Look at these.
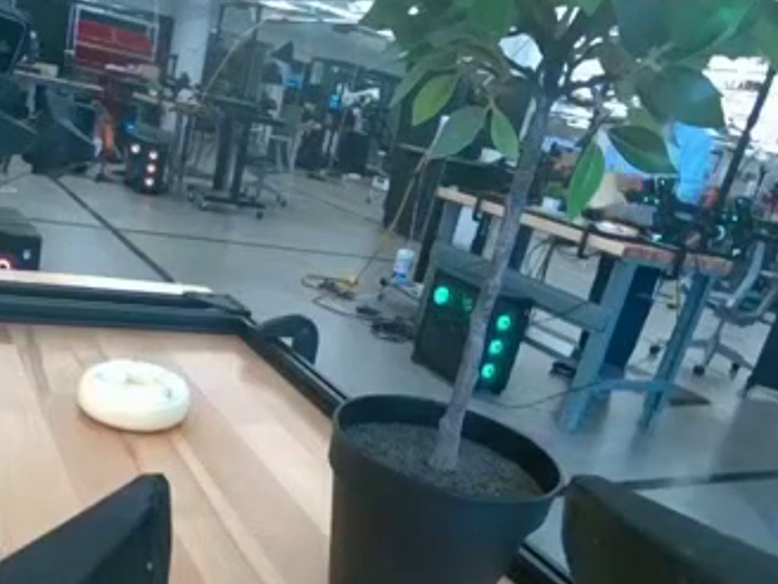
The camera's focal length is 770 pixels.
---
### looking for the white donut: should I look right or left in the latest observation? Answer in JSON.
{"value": "left"}

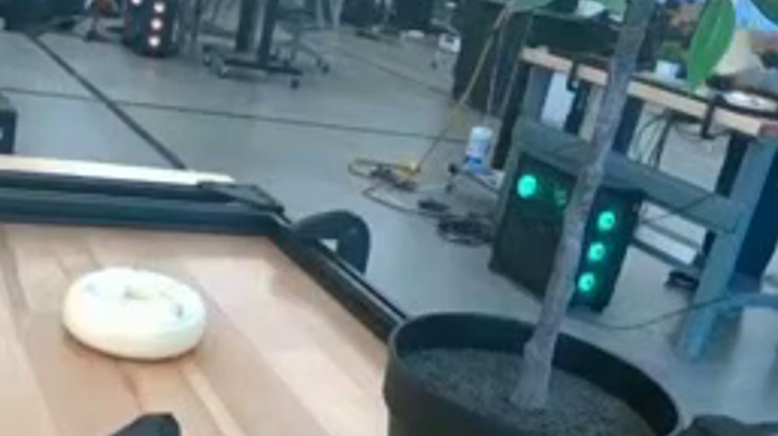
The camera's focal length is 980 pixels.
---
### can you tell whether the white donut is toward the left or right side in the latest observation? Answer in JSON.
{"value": "left"}

